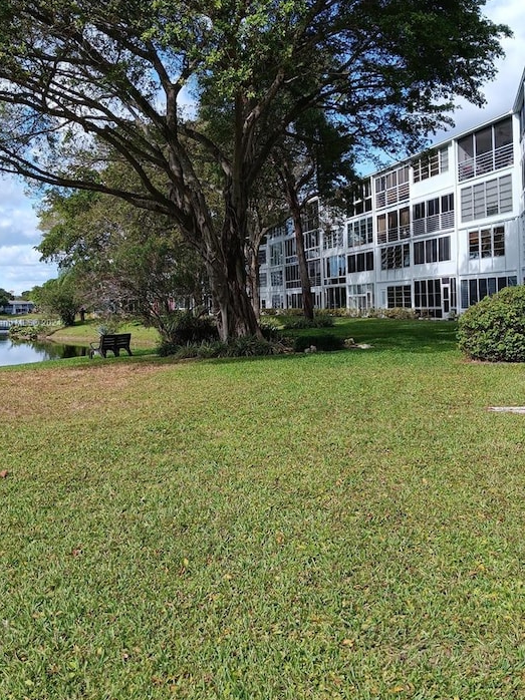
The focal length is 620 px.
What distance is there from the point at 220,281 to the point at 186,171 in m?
3.22

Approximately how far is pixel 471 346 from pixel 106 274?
13.6 m

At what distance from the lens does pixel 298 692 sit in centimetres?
278

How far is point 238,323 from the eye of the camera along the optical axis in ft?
59.9

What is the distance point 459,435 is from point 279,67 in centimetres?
969

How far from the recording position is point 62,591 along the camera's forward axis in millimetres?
3706

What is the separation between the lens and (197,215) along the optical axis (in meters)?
17.1

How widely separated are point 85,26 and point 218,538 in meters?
12.7

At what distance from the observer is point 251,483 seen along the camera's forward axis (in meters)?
5.54

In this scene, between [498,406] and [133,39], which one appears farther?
[133,39]

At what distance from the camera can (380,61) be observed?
15945 millimetres

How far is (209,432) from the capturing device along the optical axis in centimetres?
761

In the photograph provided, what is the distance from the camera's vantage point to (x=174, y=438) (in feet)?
24.1

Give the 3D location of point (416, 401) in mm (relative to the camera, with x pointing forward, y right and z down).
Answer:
(9018, 2221, 743)

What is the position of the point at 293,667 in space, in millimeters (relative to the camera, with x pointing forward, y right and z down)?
(2947, 144, 1478)

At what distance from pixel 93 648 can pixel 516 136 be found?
32631mm

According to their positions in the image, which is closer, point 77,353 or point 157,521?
point 157,521

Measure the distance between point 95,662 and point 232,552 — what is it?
1.31 meters

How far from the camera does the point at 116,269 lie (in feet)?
72.4

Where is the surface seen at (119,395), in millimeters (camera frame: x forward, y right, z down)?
(11019, -2547, 811)

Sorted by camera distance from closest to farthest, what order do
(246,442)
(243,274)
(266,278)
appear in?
(246,442), (243,274), (266,278)

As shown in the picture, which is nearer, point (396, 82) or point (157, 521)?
point (157, 521)

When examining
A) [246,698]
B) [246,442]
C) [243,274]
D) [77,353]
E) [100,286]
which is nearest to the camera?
[246,698]
